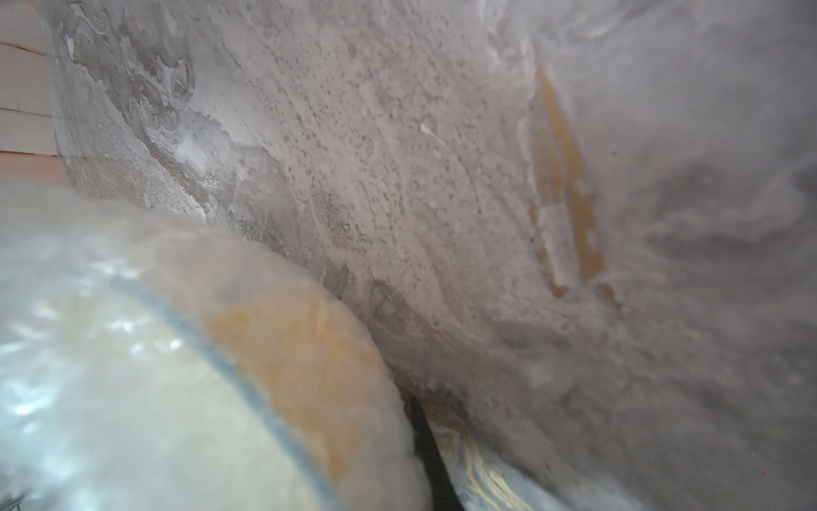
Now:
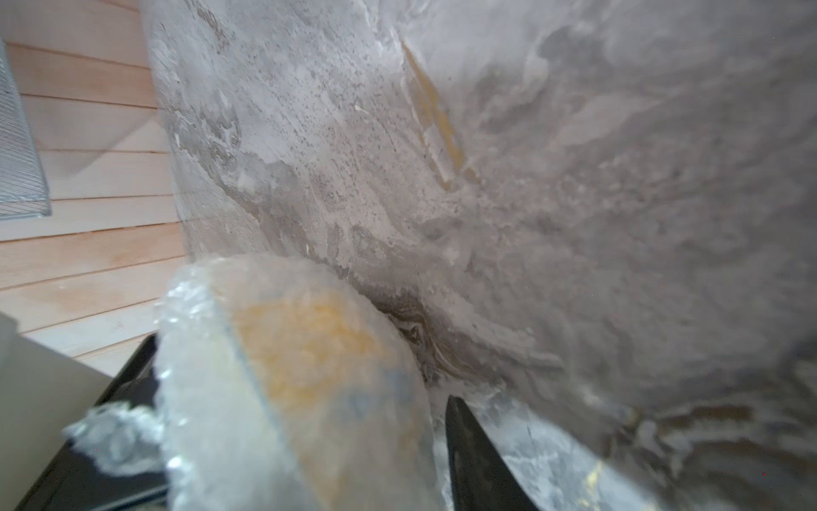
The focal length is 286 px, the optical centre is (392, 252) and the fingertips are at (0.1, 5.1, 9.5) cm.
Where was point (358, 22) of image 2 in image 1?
[462, 6]
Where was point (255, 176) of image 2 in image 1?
[210, 151]
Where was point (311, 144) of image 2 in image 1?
[324, 147]
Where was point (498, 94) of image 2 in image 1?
[696, 208]
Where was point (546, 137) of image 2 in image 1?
[761, 296]
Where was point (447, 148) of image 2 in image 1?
[576, 244]
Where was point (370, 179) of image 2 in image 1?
[423, 233]
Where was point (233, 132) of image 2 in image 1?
[179, 76]
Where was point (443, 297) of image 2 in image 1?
[506, 418]
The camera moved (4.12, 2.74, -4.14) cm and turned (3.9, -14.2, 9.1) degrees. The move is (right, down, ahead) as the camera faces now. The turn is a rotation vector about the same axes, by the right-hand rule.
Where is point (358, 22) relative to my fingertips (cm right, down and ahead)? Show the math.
Same point in image 1: (462, 6)
Lens distortion: small
Corrected for the turn = (462, 6) rotated by (-3.9, 14.2, -9.1) degrees = (496, 8)
Parallax in x = 496 - 358 = 138 px
Pixels from centre = 496 - 392 = 104 px
Depth = (focal length × move right - pixels from centre × move ahead) / parallax = (286 × 4.12 - 104 × (-4.14)) / 138 = (1178.32 - (-430.56)) / 138 = 1608.88 / 138 = 11.7 cm
Right of the camera ≈ -1.4 cm
Down from the camera ≈ -8.8 cm
Offset = (right, down, depth) - fingertips = (-1.4, -8.8, 11.7) - (0.1, 5.1, 9.5) = (-1.5, -13.9, 2.2) cm
If I closed now, would that point be between the fingertips? no
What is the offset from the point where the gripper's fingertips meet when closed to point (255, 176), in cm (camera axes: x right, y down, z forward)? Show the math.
Same point in image 1: (210, 151)
Lens distortion: small
Corrected for the turn = (210, 151) rotated by (-3.9, 14.2, -9.1) degrees = (290, 203)
Parallax in x = 290 - 255 = 35 px
Pixels from centre = 290 - 392 = -102 px
Depth = (focal length × move right - pixels from centre × move ahead) / parallax = (286 × 4.12 - (-102) × (-4.14)) / 35 = (1178.32 - 422.28) / 35 = 756.04 / 35 = 21.6 cm
Right of the camera ≈ -10.4 cm
Down from the camera ≈ -5.3 cm
Offset = (right, down, depth) - fingertips = (-10.4, -5.3, 21.6) - (0.1, 5.1, 9.5) = (-10.5, -10.4, 12.1) cm
If I closed now, would that point be between the fingertips? no
